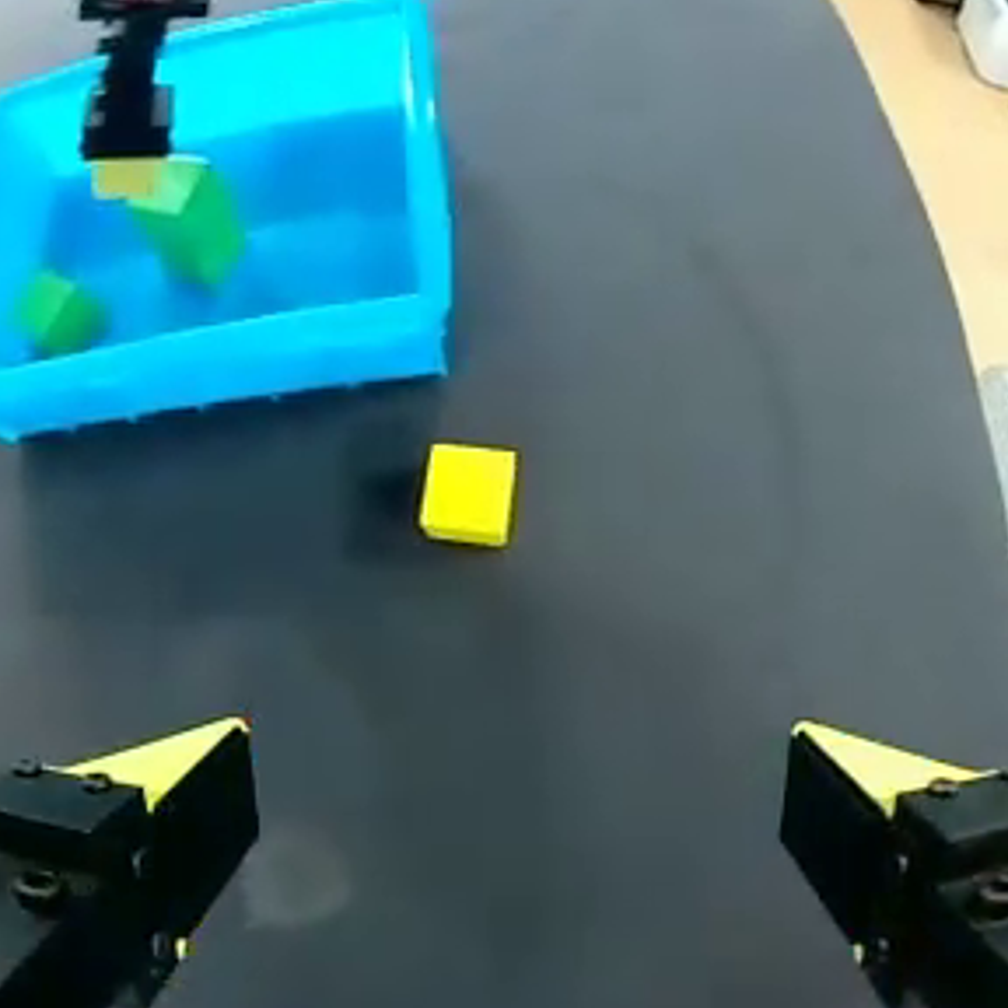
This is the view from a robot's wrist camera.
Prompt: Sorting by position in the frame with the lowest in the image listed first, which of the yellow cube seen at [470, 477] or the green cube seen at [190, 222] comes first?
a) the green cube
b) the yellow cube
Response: b

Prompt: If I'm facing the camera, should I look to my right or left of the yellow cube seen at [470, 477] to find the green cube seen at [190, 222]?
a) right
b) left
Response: a

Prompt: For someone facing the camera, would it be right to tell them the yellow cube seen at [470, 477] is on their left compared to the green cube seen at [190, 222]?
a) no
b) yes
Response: b

